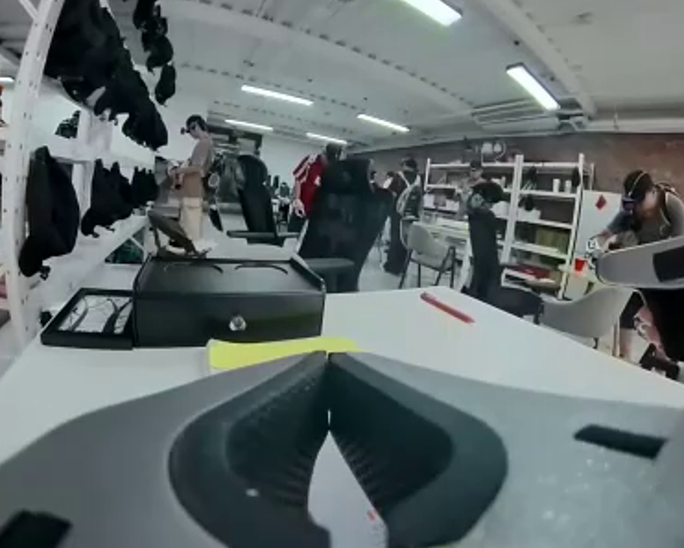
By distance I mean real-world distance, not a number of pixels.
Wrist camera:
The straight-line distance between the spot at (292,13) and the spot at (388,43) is 1.18 meters.
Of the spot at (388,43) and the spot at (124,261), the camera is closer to the spot at (124,261).
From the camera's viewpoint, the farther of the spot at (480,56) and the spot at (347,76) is the spot at (347,76).
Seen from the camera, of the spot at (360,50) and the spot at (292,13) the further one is the spot at (360,50).
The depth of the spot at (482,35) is 2.10 meters.
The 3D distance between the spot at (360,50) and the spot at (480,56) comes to 1.50 meters.
